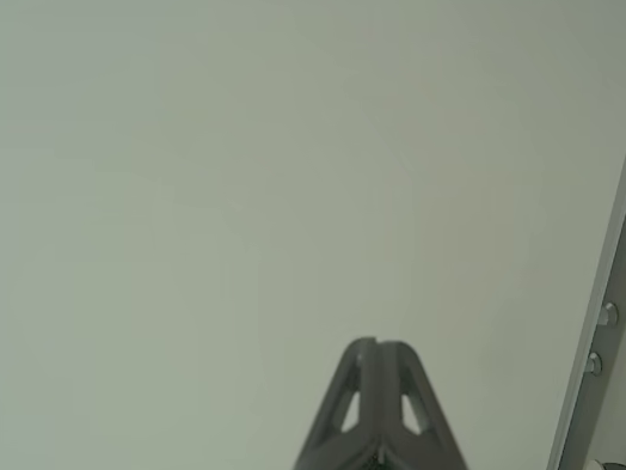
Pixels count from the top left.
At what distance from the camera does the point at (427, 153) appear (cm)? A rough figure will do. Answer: 71 cm
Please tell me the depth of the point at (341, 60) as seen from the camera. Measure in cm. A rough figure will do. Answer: 66 cm
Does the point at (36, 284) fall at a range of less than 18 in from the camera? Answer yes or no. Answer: no
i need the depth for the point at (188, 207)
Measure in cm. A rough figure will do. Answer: 72 cm
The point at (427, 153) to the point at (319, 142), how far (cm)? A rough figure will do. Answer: 13 cm
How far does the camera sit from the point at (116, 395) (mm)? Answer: 815 mm
